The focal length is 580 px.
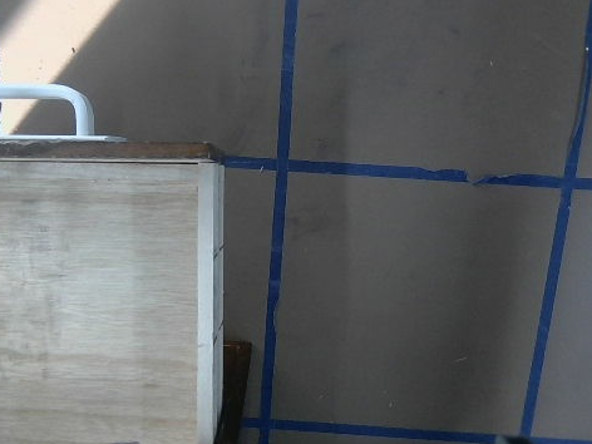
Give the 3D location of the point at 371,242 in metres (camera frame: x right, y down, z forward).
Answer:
(0.064, 0.018, 0.499)

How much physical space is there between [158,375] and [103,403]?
43 mm

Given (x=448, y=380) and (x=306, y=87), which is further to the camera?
(x=448, y=380)

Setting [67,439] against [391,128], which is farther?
[391,128]

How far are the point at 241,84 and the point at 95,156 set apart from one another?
192mm

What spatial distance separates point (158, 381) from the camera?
0.387 meters

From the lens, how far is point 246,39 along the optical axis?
469 millimetres

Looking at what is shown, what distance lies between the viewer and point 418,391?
1.718 ft

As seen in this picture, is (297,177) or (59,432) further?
(297,177)

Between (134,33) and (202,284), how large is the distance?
242mm

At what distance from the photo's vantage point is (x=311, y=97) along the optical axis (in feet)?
1.565

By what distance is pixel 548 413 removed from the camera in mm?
529

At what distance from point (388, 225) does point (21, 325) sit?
0.293 m

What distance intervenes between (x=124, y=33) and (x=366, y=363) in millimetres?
346

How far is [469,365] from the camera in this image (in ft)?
1.705

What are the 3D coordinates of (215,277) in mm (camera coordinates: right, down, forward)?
(-48, 33, 342)

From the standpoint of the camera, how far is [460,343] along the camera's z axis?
51.6cm

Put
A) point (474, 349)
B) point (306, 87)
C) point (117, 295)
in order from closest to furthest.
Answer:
point (117, 295) → point (306, 87) → point (474, 349)

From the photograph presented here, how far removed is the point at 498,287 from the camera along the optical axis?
0.507 meters

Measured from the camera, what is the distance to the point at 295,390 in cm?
52.3

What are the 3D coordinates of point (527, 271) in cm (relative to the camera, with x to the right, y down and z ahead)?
(19.7, 4.2, 50.5)

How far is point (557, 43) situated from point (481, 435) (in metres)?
0.343

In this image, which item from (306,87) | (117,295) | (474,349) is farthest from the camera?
(474,349)
